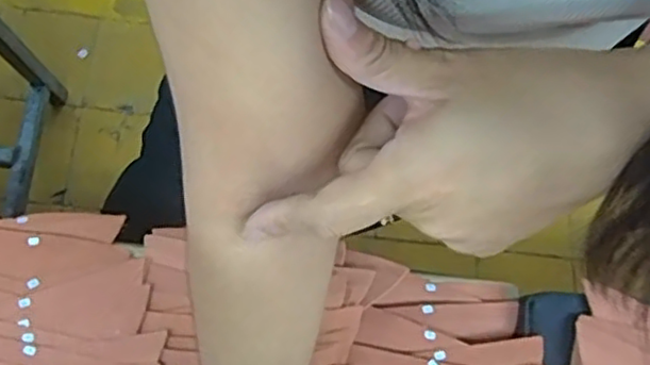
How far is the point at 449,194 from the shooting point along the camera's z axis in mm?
238

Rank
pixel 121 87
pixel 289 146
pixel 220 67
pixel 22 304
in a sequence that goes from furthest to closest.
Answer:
pixel 121 87, pixel 22 304, pixel 289 146, pixel 220 67

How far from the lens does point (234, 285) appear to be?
0.966 feet

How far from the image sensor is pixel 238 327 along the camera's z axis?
31.4 cm

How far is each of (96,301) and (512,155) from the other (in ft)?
1.213

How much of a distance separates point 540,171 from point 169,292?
346 millimetres

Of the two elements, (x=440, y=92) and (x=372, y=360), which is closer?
(x=440, y=92)

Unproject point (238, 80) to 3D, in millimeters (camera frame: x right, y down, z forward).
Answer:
(-29, -35, 225)

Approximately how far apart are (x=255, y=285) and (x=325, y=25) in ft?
0.405

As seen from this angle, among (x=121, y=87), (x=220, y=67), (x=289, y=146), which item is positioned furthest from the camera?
(x=121, y=87)

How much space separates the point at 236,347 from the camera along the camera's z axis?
326 mm

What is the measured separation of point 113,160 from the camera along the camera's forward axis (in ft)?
4.203

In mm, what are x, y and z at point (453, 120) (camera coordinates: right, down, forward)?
(43, -21, 234)

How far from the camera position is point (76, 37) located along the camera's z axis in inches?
51.48

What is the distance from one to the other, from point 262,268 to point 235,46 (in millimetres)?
110

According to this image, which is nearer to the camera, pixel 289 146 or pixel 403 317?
pixel 289 146

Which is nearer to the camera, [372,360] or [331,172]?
[331,172]

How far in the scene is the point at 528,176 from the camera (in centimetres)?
23.7

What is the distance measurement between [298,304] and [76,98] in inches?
42.72

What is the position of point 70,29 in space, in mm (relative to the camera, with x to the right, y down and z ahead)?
(-519, -311, 1313)

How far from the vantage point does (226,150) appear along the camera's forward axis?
0.248m

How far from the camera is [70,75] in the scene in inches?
50.28
